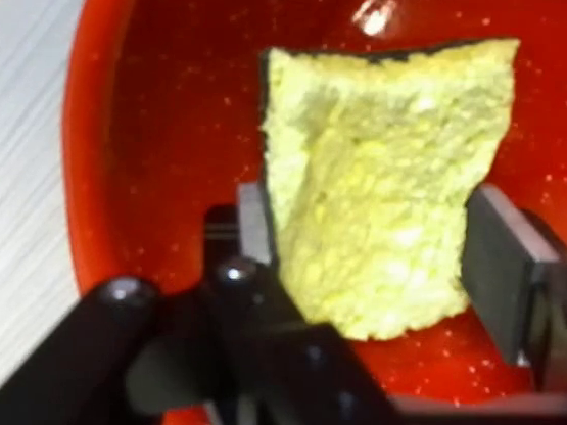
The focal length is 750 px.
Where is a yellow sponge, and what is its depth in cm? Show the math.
Pixel: (384, 123)
Edge pixels: (389, 56), (394, 336)
Size in the image = √((394 - 389)² + (336 - 56)²) = 280 px
True size ≈ 6.3 cm
Distance from the camera = focal length × true size / size in the image = 750 × 6.3 / 280 = 16.9 cm
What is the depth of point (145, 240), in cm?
17.1
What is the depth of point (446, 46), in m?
0.16
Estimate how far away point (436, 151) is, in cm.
15.8
